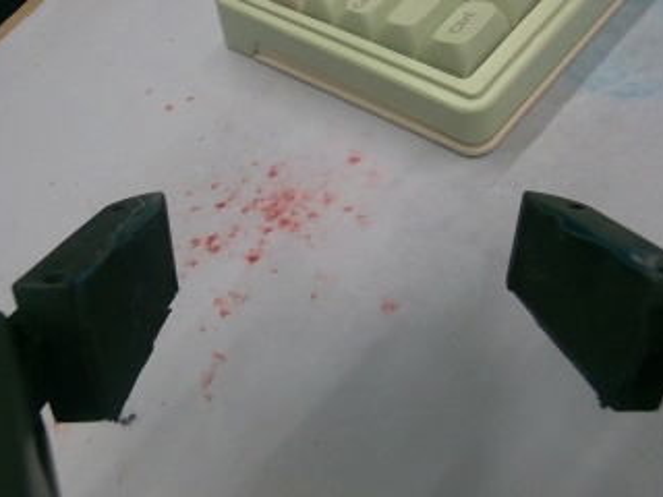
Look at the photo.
Q: between the spot at pixel [98, 348] and the spot at pixel [400, 212] which is further from camera
Answer in a sentence.
A: Of the spot at pixel [98, 348] and the spot at pixel [400, 212], the more distant from the viewpoint is the spot at pixel [400, 212].
Q: Is the spot at pixel [620, 65] at less than 10 cm from the camera? Return a boolean.
A: False
Q: Let me know whether the spot at pixel [483, 404] is farther from the camera than 26 cm. Return a boolean.
A: False
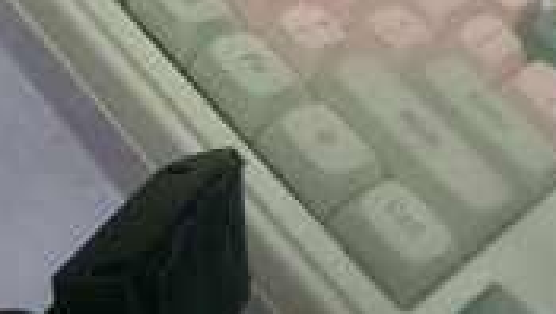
Q: between the spot at pixel [443, 217] and the spot at pixel [281, 1] which is further from camera
Answer in a sentence.
A: Of the spot at pixel [443, 217] and the spot at pixel [281, 1], the more distant from the viewpoint is the spot at pixel [281, 1].
Q: Is the spot at pixel [541, 255] at less than 30 cm from the camera? Return a boolean.
A: True
Q: Let me know whether the spot at pixel [503, 163] is farther from the camera than 7 cm. Return a boolean.
A: True
